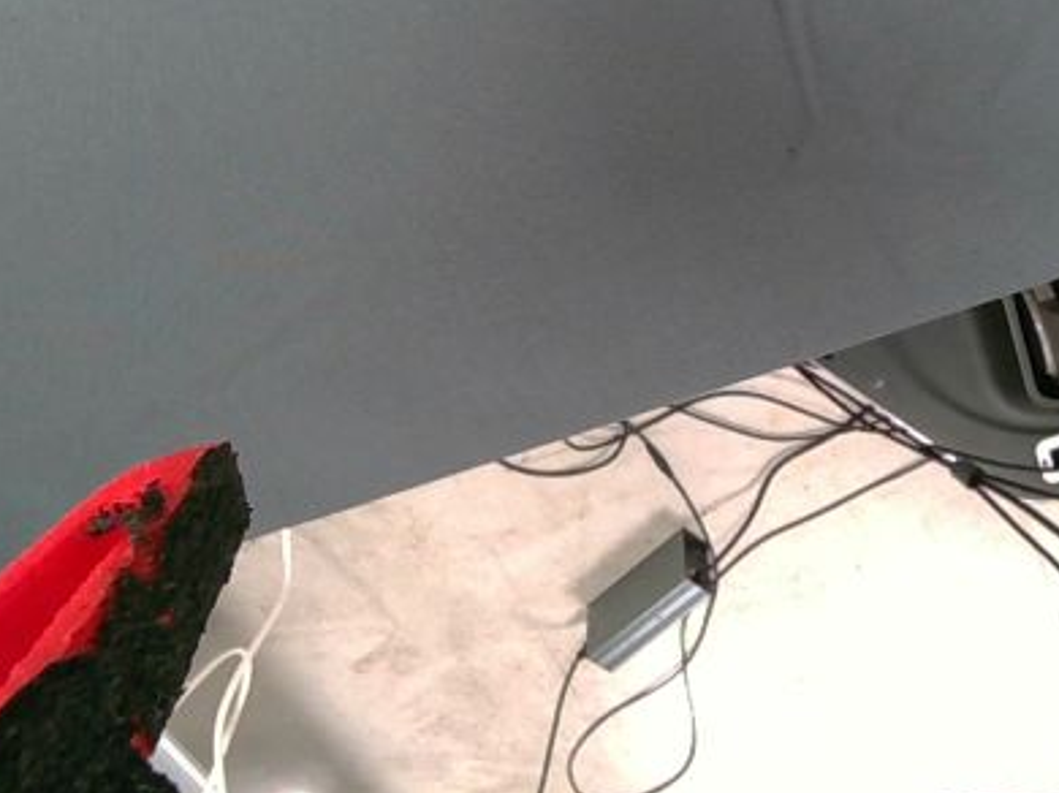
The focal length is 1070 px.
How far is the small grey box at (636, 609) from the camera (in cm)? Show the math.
Physical span ≈ 24.5 cm
Edge pixels: (584, 653), (710, 550)
Span in the image = √((710 − 584)² + (653 − 550)²) = 163 px
Depth = focal length × physical span / span in the image = 1070 × 24.5 / 163 = 160.8 cm
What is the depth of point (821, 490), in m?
1.511
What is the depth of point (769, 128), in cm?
27.8
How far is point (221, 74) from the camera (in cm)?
26.2
